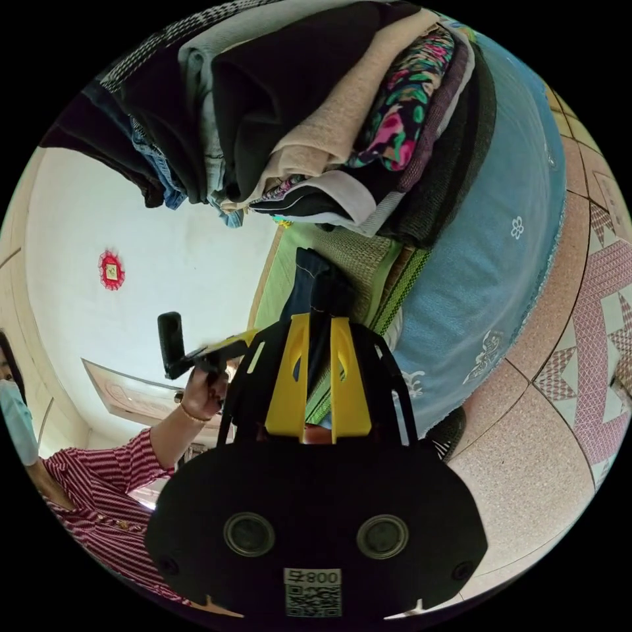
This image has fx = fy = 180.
Q1. Say which is more distant from the camera: the surface at (264,304) or the surface at (449,418).
A1. the surface at (264,304)

Q2. Determine whether the surface at (153,349) is positioned at a distance of less than 100 inches from the camera. Yes or no?
A2. yes

Q3. Please report how much more distance separates the camera from the surface at (166,272) than from the surface at (481,351). Measure in inches. No need to be exact.
A3. approx. 34 inches

Q4. I need to know which of the surface at (235,286) and the surface at (289,190) is farther from the camera.
A4. the surface at (235,286)

Q5. What's the spatial distance between the surface at (264,304) and the surface at (235,286)? Measure in inches. No need to be exact.
A5. approx. 22 inches

Q6. Estimate, in the real 3D scene, the distance from the surface at (166,272) to the surface at (449,418). Measure in inches. No need to be exact.
A6. approx. 79 inches

Q7. Distance, the surface at (289,190) to the surface at (481,351)? Measure in inches. No need to be exact.
A7. approx. 15 inches

